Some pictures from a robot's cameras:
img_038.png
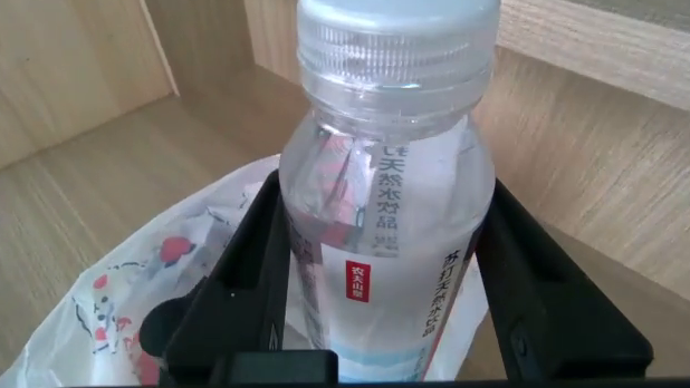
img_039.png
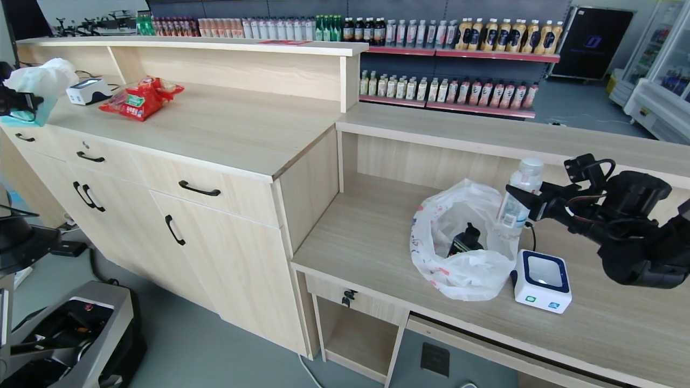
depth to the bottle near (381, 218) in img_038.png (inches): 3.1
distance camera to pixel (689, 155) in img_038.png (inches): 10.3
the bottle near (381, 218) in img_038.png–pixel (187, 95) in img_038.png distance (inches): 21.2
